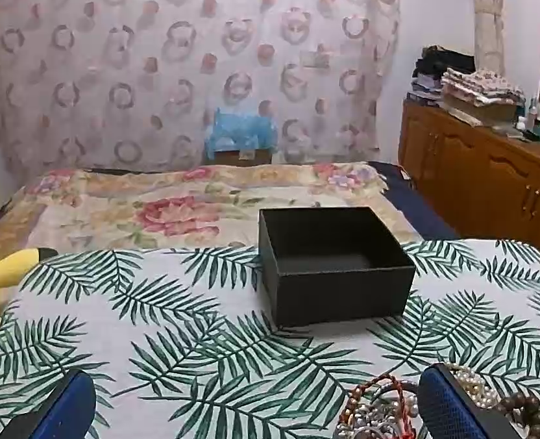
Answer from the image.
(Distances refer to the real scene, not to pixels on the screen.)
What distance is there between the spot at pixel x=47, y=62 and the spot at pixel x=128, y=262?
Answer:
1.95 meters
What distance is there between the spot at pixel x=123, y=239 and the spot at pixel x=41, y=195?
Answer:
0.46 meters
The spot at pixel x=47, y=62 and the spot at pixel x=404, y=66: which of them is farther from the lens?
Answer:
The spot at pixel x=404, y=66
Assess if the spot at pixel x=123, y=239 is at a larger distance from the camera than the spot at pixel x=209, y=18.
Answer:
No
